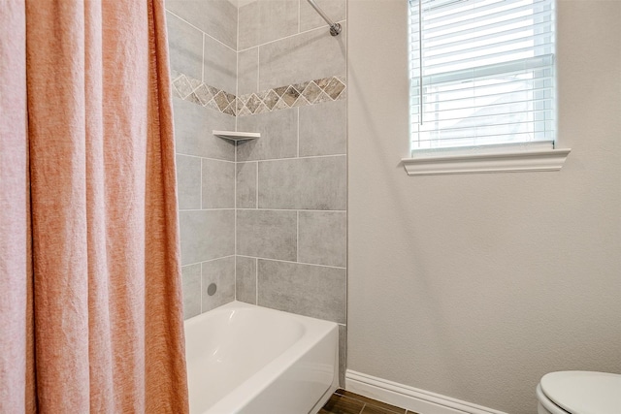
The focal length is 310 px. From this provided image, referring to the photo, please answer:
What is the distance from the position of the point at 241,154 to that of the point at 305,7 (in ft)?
2.99

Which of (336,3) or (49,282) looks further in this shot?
(336,3)

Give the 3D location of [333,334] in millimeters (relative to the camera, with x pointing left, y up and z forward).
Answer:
(-116, -651, 1564)

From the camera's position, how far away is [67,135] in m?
0.47

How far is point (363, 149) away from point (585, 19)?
0.96m

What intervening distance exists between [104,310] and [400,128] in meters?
1.35

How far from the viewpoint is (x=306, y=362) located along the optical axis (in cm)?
131

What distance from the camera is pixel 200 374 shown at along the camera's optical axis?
158 centimetres

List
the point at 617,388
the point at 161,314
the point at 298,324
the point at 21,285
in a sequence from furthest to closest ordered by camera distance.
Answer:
the point at 298,324 → the point at 617,388 → the point at 161,314 → the point at 21,285

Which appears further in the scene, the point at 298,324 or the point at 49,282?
the point at 298,324

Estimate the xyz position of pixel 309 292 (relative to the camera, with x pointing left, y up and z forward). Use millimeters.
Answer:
(8, -477, 1719)

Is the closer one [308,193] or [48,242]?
[48,242]

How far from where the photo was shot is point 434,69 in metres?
1.42

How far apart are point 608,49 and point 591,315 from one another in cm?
99

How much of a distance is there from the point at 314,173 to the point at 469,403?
4.24ft

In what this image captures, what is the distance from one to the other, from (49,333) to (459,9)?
1.76m

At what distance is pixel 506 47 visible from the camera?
1.30 meters

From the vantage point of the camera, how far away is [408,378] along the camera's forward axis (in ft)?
4.83

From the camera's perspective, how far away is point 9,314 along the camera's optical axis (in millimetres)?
414

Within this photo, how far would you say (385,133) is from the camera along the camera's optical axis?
1504 millimetres

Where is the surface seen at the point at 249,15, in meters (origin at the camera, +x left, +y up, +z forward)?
(0.38, 1.19, 1.92)

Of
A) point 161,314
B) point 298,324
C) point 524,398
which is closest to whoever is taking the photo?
point 161,314

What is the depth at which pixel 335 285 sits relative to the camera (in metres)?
1.65
